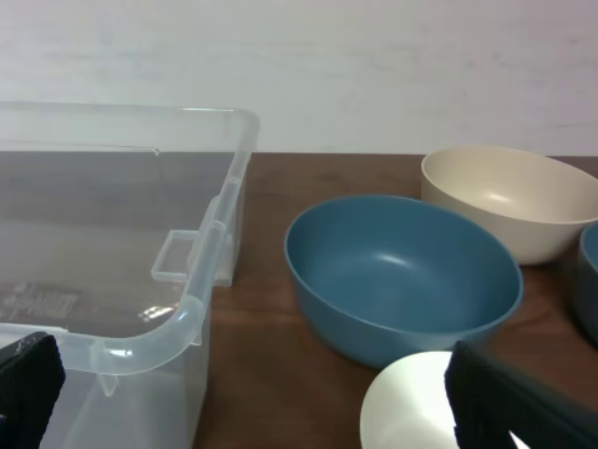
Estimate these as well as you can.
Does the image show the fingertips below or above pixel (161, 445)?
above
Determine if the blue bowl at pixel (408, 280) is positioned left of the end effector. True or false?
false
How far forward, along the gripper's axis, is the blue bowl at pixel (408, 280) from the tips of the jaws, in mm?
240
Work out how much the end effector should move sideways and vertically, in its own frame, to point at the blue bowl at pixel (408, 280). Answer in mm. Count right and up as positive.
(143, -127)
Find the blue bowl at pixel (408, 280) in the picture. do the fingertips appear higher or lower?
lower
